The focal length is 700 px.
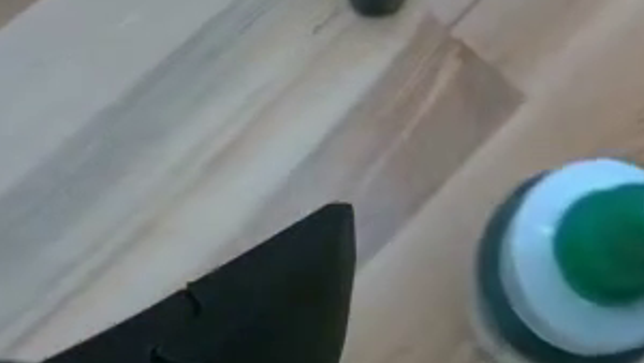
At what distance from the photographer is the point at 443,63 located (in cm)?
20.6

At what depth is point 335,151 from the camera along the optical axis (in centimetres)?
20.4

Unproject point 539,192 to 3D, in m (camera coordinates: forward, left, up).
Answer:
(0.101, -0.032, -0.002)

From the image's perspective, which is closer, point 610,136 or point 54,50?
point 610,136

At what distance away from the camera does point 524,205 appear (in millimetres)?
102

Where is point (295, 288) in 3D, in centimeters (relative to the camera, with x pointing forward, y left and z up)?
(8.3, 0.3, -1.2)

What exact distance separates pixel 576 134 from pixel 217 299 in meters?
0.145

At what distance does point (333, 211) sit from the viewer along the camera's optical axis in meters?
0.105

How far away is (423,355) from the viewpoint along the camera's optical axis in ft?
0.611

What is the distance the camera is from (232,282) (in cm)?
8.3

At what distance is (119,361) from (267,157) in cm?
14.2

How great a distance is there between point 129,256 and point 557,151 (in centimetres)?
12.2

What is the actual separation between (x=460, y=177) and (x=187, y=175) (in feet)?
0.254

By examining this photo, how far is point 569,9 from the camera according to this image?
0.668 feet

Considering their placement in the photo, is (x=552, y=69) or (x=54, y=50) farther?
(x=54, y=50)

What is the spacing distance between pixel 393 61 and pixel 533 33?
4.4 centimetres

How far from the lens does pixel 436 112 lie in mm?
202

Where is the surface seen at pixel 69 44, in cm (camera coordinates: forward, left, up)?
(22.6, 7.5, 4.2)

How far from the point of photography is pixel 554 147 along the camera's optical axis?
194mm

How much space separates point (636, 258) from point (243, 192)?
0.139m
